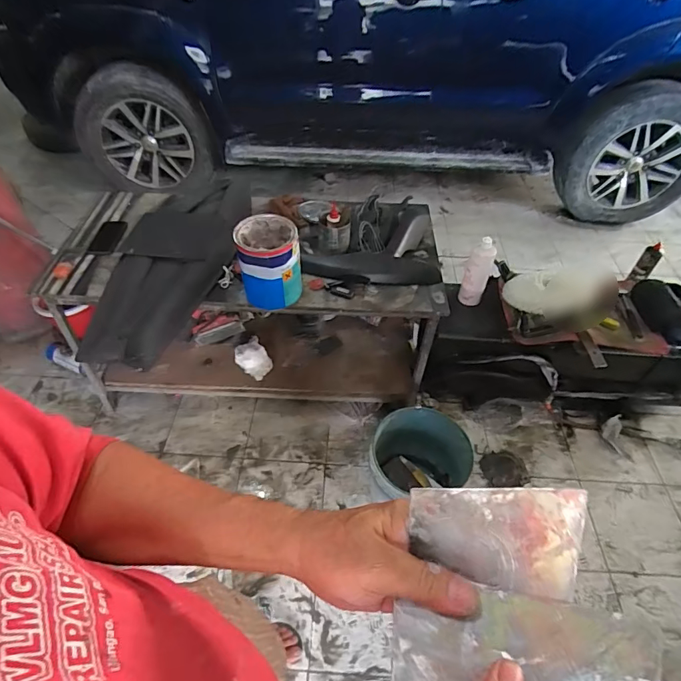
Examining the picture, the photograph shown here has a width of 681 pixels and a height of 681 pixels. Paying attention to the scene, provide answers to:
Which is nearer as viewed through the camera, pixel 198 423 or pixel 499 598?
pixel 499 598

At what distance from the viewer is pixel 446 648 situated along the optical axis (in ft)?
0.826

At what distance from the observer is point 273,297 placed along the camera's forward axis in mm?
1207

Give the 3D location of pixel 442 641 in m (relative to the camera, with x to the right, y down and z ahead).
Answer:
(0.060, 0.177, 0.254)

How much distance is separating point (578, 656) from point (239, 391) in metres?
1.484

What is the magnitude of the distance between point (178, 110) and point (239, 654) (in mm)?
2690

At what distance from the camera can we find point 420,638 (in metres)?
0.256

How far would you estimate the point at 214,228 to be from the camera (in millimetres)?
1468

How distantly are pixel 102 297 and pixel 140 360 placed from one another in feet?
1.003

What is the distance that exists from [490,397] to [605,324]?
491 mm

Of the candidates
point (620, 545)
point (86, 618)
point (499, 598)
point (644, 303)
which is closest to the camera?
point (86, 618)

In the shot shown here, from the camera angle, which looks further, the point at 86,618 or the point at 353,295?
the point at 353,295

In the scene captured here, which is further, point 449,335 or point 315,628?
point 449,335

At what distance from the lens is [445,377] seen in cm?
167.2

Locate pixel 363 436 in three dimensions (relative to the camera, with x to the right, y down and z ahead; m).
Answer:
(0.086, 0.370, 1.670)

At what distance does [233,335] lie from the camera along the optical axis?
69.42 inches

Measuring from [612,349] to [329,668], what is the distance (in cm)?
142.2

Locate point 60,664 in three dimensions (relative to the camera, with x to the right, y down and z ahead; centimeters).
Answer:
(-12.5, 14.5, 19.1)

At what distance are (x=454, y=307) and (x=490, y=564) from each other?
1.476 m

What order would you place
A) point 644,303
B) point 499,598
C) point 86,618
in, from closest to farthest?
point 86,618
point 499,598
point 644,303

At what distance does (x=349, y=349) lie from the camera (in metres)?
1.831

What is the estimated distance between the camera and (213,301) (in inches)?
49.40

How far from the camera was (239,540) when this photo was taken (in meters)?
0.314
